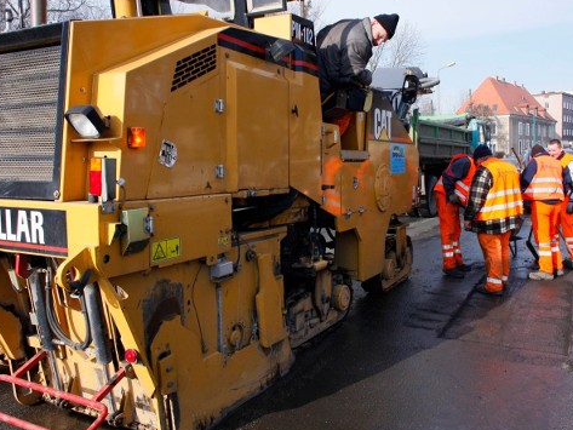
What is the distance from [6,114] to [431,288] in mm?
4990

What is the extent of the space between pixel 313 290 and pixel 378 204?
3.72 feet

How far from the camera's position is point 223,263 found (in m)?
3.32

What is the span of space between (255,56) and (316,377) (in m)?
2.31

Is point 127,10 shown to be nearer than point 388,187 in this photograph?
Yes

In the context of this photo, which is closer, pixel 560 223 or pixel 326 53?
pixel 326 53

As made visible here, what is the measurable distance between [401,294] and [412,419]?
2923 millimetres

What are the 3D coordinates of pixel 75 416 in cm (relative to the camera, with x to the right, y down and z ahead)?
(-135, 129, 362)

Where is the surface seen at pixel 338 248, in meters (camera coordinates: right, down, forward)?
(0.49, 0.31, 5.09)

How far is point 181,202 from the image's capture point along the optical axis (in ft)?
9.62

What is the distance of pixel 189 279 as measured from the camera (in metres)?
3.14

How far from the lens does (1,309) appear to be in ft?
11.1

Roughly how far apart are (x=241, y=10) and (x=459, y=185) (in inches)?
155

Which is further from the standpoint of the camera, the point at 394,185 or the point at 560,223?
the point at 560,223

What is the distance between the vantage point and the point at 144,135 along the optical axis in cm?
272

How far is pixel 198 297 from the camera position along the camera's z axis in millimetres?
3220

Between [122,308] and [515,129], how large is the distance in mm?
81063

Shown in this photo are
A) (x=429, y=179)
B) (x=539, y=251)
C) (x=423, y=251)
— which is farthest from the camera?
(x=429, y=179)

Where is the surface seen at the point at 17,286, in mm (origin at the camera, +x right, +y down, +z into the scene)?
(-1569, 417, 3308)

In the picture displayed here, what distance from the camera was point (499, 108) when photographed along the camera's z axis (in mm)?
76306

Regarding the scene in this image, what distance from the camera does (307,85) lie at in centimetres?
398

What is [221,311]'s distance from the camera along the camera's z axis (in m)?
3.39

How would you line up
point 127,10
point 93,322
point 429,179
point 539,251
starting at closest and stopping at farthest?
point 93,322 → point 127,10 → point 539,251 → point 429,179
